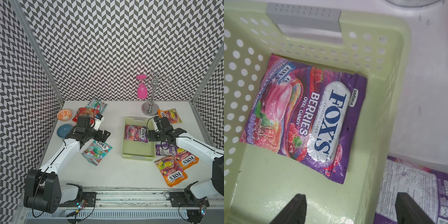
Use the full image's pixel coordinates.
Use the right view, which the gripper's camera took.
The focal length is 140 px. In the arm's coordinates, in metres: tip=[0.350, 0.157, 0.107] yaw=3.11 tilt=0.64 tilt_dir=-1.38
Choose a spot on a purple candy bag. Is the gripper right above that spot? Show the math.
Purple candy bag: pixel (306, 119)
Spot straight below the gripper: (357, 171)
Error right in the image ≈ -0.066 m
Error up in the image ≈ 0.065 m
Image right, in the arm's axes = (cos(yaw), sin(yaw)) = (cos(3.11), sin(3.11)) = (-1.000, 0.032)
Image up, in the arm's axes = (-sin(yaw), cos(yaw)) = (-0.032, -1.000)
Move = error right * image right + error up * image up = -0.066 * (-1.000, 0.032) + 0.065 * (-0.032, -1.000) = (0.064, -0.067) m
Goal = tip + move = (0.350, 0.157) + (0.064, -0.067) = (0.414, 0.090) m
Length of the move = sqrt(0.064^2 + (-0.067)^2) = 0.093 m
Lined up (within 0.02 m)? 0.093 >= 0.02, so no
